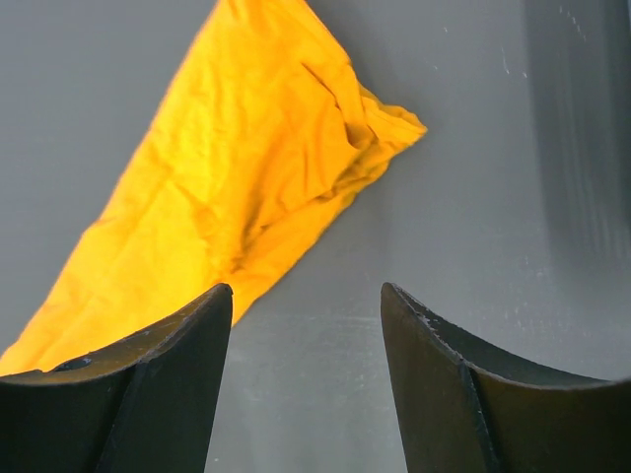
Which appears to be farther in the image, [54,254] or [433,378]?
[54,254]

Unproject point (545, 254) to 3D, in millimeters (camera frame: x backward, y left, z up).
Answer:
(-274, -165, -11)

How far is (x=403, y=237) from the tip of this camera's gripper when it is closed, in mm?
170

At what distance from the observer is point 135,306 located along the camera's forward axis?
35.8cm

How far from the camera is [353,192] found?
0.993ft

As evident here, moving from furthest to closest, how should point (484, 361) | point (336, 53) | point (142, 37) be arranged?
point (142, 37) → point (336, 53) → point (484, 361)

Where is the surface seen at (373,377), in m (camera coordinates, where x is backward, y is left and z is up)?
(-0.309, -0.046, -0.111)

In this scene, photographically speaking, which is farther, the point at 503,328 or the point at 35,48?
the point at 35,48

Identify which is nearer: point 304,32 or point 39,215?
point 304,32

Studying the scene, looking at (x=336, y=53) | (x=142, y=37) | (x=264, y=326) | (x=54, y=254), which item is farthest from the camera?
(x=54, y=254)

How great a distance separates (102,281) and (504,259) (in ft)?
1.166

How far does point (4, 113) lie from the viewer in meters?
0.410

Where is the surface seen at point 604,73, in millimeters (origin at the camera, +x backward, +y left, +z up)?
(-261, -198, 114)

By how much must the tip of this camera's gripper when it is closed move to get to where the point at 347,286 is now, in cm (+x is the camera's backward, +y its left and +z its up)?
(-16.5, -3.0, -1.7)

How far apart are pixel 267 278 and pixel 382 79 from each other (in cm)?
18.4

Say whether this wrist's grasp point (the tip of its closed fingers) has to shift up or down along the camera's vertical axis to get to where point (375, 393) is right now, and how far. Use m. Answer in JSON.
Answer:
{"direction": "down", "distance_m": 0.104}

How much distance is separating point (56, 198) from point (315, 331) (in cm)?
30.0

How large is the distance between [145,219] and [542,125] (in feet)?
1.089

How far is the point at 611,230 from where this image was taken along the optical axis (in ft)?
0.860

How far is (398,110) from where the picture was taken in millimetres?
287

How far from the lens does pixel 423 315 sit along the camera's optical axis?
0.109m

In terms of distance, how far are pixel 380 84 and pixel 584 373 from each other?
0.259 meters

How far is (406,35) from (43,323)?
1.412 ft

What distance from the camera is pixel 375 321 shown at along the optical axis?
308 mm

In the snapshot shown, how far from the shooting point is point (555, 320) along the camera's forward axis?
0.895ft

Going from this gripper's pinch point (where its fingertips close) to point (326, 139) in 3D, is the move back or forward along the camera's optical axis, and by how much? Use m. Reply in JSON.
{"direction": "forward", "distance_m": 0.135}

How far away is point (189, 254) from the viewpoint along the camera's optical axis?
330 millimetres
